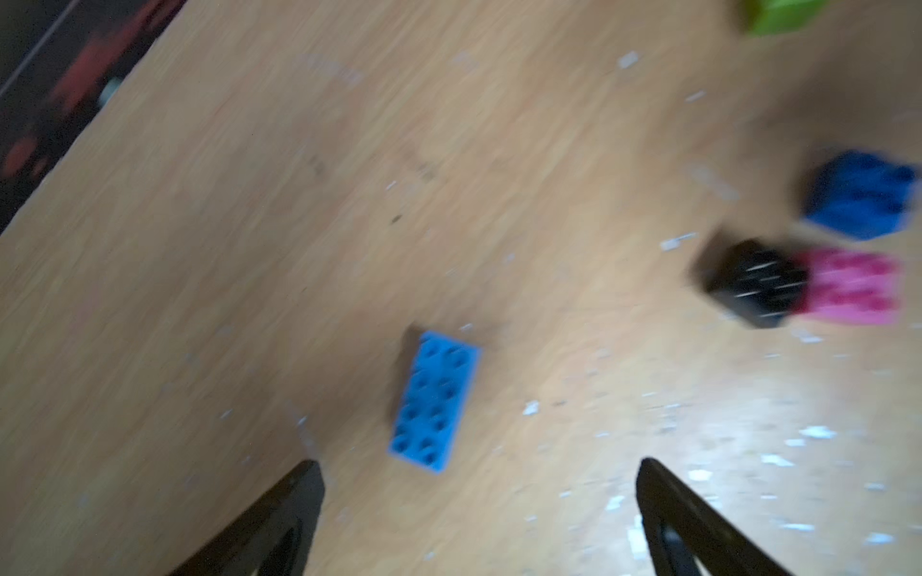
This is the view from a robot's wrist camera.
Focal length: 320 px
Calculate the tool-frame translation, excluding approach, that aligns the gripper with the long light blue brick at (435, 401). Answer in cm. Left: 1.9 cm; down: 3.5 cm
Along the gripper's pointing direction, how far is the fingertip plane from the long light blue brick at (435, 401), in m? 0.063 m
